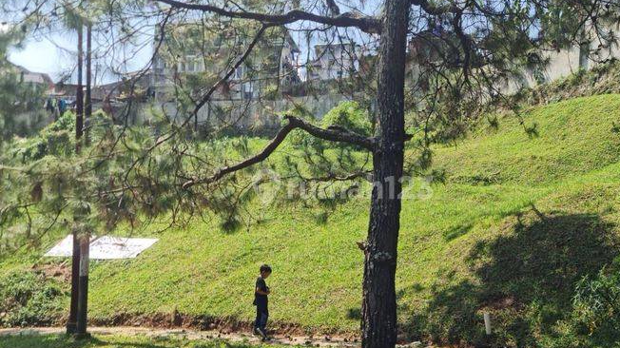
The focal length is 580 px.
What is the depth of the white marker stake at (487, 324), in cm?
715.2
